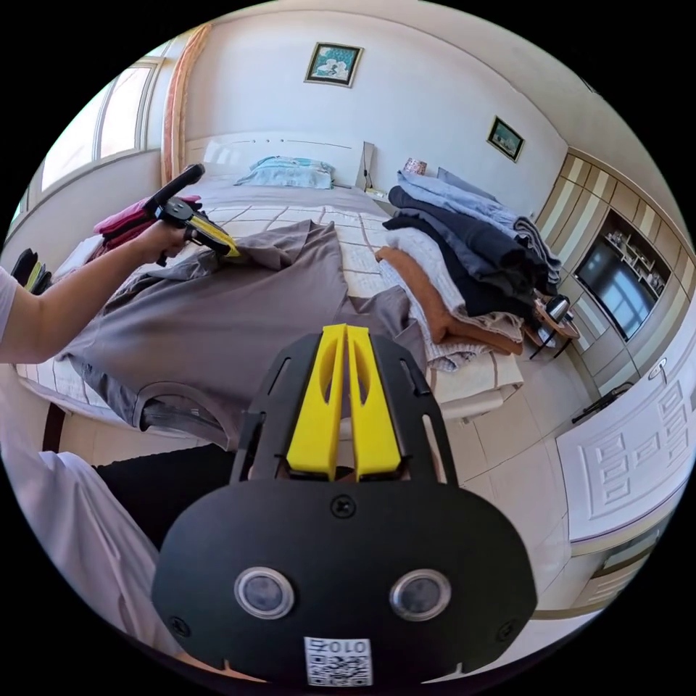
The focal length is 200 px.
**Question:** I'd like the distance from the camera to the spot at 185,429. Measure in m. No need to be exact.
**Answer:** 0.28 m

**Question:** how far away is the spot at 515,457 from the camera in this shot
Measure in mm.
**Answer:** 937 mm

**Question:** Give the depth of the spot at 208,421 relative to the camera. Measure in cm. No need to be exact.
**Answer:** 29 cm

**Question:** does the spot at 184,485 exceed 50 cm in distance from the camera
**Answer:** No

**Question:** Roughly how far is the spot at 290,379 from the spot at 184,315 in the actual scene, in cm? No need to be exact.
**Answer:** 39 cm

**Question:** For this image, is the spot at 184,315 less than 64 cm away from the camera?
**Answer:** Yes

